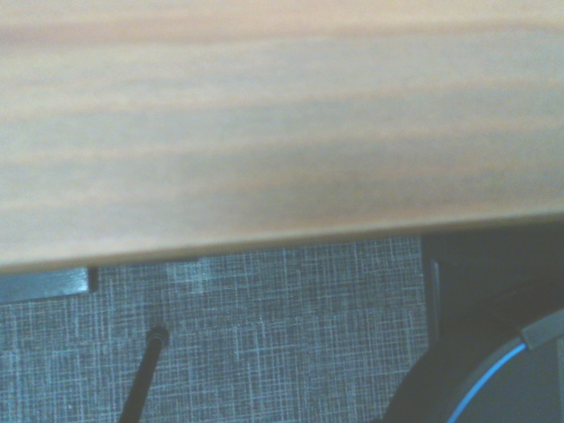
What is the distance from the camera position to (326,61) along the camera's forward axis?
0.189ft

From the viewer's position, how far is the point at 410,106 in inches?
2.28

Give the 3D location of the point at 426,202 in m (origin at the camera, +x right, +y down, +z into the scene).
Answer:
(0.016, -0.001, 0.058)

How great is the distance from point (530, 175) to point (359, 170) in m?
0.019

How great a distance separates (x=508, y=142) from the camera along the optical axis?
5.9 centimetres

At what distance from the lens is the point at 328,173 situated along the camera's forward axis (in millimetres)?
57

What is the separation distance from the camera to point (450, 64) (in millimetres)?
58

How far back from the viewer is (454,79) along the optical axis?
0.191ft

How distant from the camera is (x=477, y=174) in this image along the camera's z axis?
5.9cm

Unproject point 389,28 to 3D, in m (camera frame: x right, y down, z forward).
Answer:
(0.012, -0.020, 0.057)

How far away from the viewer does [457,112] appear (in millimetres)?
58

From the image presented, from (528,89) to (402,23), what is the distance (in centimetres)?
1.6

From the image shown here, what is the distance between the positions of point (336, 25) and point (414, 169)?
0.018 m

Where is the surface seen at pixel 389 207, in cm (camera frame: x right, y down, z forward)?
(1.2, -0.1, 5.8)

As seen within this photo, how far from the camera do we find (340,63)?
0.189 ft

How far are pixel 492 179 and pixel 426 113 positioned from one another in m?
0.010
